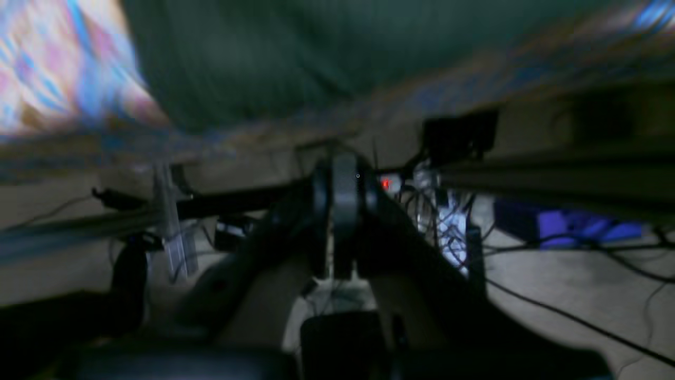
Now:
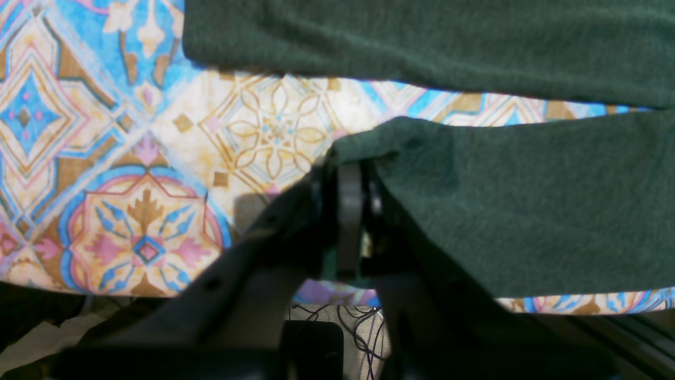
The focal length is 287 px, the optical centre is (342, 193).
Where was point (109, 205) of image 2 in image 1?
out of view
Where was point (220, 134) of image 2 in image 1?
out of view
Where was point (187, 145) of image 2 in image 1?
out of view
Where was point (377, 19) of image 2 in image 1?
out of view
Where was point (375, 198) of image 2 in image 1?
on the gripper
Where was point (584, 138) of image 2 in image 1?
out of view
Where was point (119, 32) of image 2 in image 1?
out of view
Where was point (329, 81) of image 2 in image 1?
out of view
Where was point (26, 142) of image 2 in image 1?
out of view
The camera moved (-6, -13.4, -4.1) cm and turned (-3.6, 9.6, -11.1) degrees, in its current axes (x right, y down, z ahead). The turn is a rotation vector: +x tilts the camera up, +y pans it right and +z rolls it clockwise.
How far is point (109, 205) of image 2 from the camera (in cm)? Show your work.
Same point in image 1: out of view, so can't triangulate
Depth ≈ 14.5 cm
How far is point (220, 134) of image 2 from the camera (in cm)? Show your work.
Same point in image 1: out of view, so can't triangulate
Depth ≈ 14.5 cm
